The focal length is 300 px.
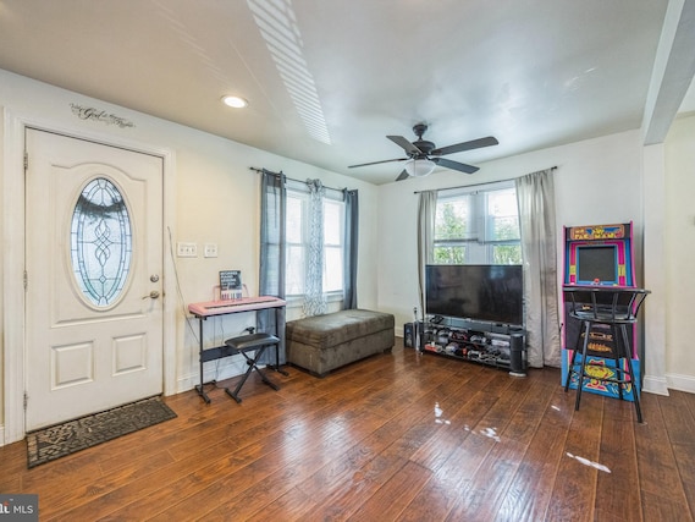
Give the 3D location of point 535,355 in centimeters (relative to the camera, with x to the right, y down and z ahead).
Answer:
(218, 109, 357)

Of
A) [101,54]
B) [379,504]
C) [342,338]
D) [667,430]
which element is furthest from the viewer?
[342,338]

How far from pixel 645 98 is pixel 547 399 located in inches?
106

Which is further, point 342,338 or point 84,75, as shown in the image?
point 342,338

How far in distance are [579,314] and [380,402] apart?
1.97 m

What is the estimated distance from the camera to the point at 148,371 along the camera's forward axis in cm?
274

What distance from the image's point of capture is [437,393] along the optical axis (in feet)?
9.71

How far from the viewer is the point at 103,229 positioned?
2505mm

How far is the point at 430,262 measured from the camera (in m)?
4.49

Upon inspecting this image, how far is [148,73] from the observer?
2.13 m

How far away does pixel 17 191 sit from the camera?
211cm

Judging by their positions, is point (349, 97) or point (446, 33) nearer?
point (446, 33)

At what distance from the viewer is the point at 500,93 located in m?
2.41

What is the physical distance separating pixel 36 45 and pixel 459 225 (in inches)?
171

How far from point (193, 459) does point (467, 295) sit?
3312mm

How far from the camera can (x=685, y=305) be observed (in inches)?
117

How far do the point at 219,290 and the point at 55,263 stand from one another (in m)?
1.29

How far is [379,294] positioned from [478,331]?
5.97ft

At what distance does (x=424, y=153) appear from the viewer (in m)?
2.79

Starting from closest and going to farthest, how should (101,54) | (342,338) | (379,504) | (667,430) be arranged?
(379,504)
(101,54)
(667,430)
(342,338)

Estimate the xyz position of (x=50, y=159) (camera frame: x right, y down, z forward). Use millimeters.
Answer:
(-2223, -758, 2253)

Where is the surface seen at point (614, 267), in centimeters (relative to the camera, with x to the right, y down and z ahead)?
(254, 6, 292)

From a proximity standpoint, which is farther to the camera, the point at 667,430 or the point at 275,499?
the point at 667,430
